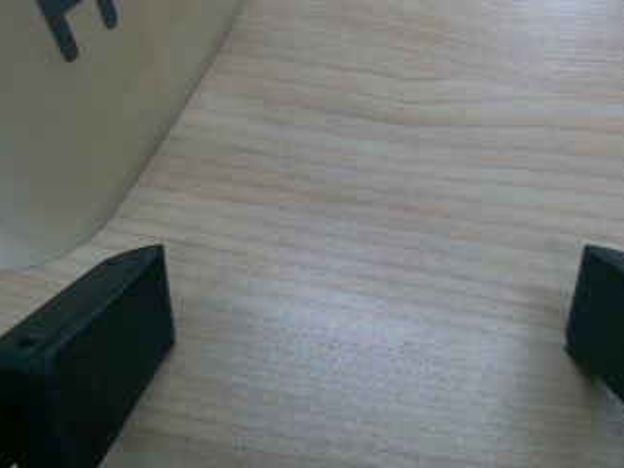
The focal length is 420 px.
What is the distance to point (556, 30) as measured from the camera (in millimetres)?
174

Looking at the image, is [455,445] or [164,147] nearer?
[455,445]

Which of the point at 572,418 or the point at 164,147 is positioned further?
the point at 164,147

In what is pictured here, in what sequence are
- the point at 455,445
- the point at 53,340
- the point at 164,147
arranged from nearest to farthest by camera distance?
1. the point at 53,340
2. the point at 455,445
3. the point at 164,147

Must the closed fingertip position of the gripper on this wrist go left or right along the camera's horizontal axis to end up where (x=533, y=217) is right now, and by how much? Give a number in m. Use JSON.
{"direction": "right", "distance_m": 0.058}

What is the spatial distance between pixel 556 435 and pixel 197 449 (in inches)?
3.69

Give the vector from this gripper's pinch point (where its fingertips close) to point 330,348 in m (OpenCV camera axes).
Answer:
(-0.009, 0.024, 0.008)

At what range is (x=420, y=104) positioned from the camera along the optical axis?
0.159 metres

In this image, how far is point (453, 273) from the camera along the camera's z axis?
5.04 inches

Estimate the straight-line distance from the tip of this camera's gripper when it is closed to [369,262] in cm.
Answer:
2.0

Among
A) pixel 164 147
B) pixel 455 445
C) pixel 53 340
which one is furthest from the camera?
pixel 164 147

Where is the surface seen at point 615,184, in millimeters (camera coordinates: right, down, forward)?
(104, -17, 139)

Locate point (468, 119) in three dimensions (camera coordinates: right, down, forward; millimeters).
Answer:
(58, -42, 154)

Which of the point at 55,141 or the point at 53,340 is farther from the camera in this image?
the point at 55,141

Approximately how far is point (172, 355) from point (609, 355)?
4.17 inches

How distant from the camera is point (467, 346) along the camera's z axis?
11.8 centimetres

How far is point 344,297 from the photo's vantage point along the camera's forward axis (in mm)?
126

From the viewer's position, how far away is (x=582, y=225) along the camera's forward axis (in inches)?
5.24

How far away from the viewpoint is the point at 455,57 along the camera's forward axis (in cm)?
16.9

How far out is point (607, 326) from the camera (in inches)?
3.16

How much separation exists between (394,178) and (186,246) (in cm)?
7.3

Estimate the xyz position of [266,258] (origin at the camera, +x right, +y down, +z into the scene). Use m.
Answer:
(-0.014, 0.008, 0.133)

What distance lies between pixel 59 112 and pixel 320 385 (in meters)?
0.099

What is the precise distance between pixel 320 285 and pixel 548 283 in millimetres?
70

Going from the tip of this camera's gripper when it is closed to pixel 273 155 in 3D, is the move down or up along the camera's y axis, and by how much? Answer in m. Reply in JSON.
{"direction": "up", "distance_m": 0.036}

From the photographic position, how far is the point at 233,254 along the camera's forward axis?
134 mm

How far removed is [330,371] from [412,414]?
0.081 feet
